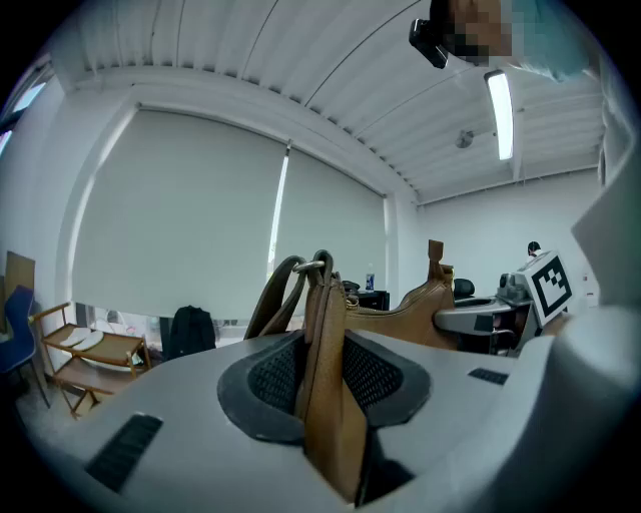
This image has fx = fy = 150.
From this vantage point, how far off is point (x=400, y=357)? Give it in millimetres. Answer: approx. 61 millimetres
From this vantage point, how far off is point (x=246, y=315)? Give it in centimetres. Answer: approx. 114.4 centimetres
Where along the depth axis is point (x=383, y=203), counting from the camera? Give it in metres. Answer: approx. 2.479 metres
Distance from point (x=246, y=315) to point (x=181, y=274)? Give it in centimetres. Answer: approx. 60.8 centimetres
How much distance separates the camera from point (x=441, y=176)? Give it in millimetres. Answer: approx. 2159 millimetres
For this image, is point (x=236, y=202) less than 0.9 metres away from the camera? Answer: no
